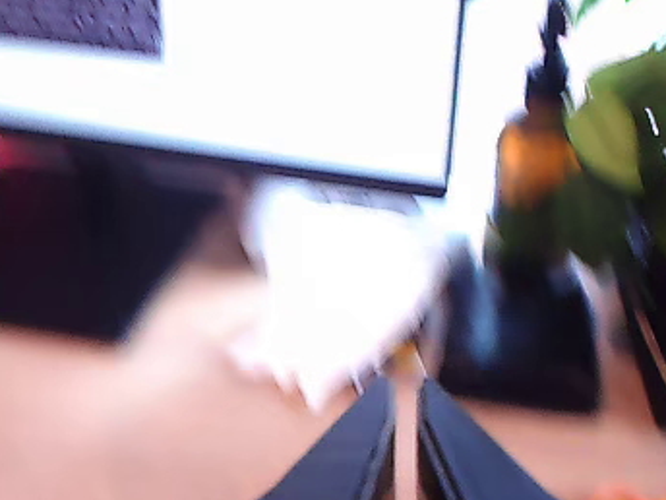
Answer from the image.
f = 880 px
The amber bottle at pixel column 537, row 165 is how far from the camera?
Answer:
52.5 centimeters
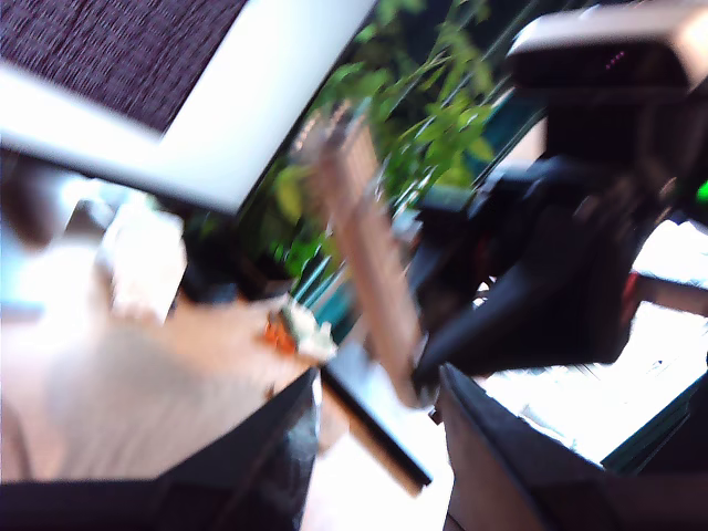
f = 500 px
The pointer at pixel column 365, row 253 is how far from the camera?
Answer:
12.6 centimeters
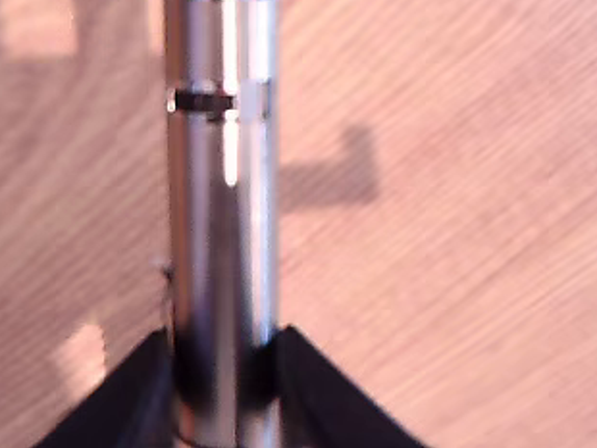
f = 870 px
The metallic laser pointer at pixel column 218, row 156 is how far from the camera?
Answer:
11.0 centimeters
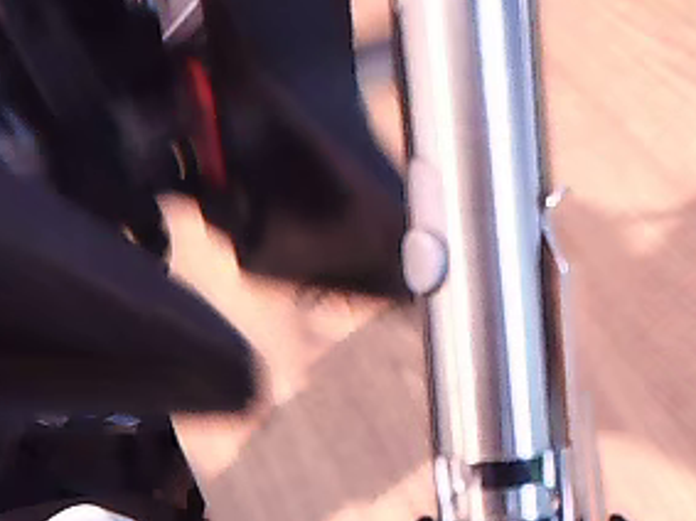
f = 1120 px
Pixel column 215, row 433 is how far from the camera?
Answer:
48.6 centimeters
